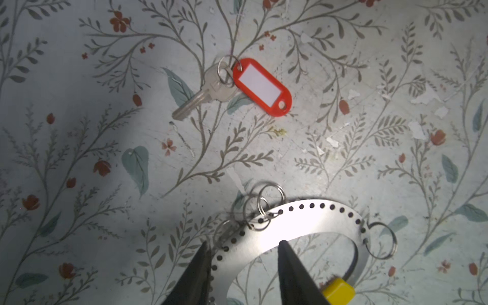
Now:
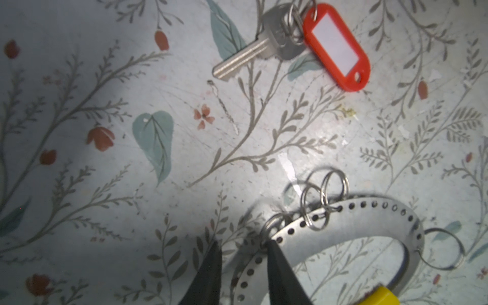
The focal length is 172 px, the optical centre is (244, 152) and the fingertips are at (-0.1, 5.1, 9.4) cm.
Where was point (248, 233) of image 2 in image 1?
[209, 231]
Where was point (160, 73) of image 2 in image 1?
[137, 121]
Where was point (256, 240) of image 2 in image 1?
[216, 237]
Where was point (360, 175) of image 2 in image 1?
[298, 180]
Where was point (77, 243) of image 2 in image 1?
[90, 241]
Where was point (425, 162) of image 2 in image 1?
[358, 165]
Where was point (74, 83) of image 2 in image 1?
[85, 134]
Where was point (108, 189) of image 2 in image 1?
[108, 202]
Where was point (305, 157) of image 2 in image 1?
[248, 169]
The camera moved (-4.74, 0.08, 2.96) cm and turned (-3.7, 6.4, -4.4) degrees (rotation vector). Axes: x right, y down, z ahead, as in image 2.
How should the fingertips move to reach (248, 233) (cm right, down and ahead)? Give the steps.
Match in image 1: (209, 231)
Lens distortion: small
Corrected for the turn = (209, 231) rotated by (3.7, -6.4, 4.4) degrees = (184, 216)
Disparity in x = 184 - 248 = -64 px
Pixels from centre = 184 - 244 = -60 px
Depth = (focal length × move right - pixels from centre × move ahead) / disparity = (172 × (-4.74) - (-60) × 2.96) / (-64) = (-815.28 - (-177.6)) / (-64) = -637.68 / (-64) = 10.0 cm
Right of the camera ≈ 0.3 cm
Down from the camera ≈ 4.4 cm
From the fingertips = (right, down, depth) - fingertips = (0.3, 4.4, 10.0) - (-0.1, 5.1, 9.4) = (0.4, -0.7, 0.6) cm
Between the fingers? maybe
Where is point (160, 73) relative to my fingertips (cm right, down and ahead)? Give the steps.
Match in image 1: (137, 121)
Lens distortion: small
Corrected for the turn = (137, 121) rotated by (3.7, -6.4, 4.4) degrees = (110, 97)
Disparity in x = 110 - 160 = -50 px
Pixels from centre = 110 - 244 = -134 px
Depth = (focal length × move right - pixels from centre × move ahead) / disparity = (172 × (-4.74) - (-134) × 2.96) / (-50) = (-815.28 - (-396.64)) / (-50) = -418.64 / (-50) = 8.4 cm
Right of the camera ≈ -4.1 cm
Down from the camera ≈ -3.6 cm
From the fingertips = (right, down, depth) - fingertips = (-4.1, -3.6, 8.4) - (-0.1, 5.1, 9.4) = (-4.0, -8.7, -1.0) cm
Between the fingers? no
